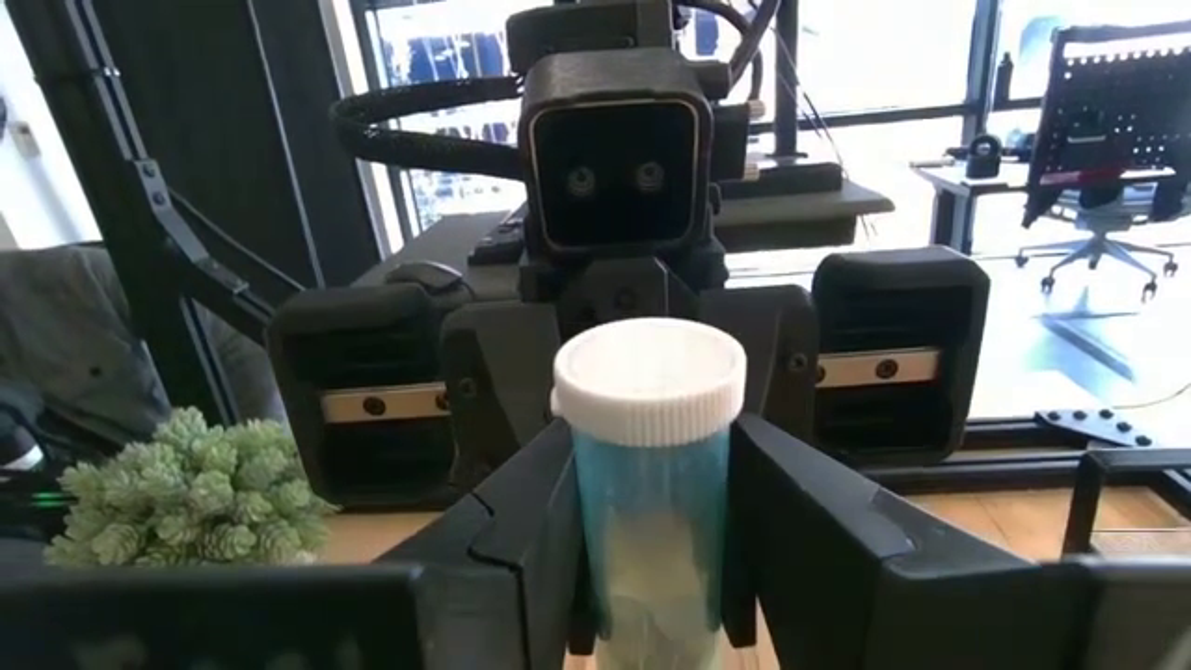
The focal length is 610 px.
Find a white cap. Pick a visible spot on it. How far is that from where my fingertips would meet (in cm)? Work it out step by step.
Where the fingertips would meet: at (666, 438), depth ≈ 10.9 cm
White cap: at (646, 371), depth ≈ 8.6 cm
Ahead = object depth - fingertip depth = 8.6 - 10.9 = -2.3 cm
Right of the fingertips ≈ -0.5 cm
Down from the fingertips ≈ -1.3 cm
Total distance = √(ahead² + right² + down²) = √((-2.3)² + (-0.5)² + (-1.3)²) = 2.7 cm
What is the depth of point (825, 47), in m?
3.110
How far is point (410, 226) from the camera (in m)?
3.483
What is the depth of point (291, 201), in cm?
256.9
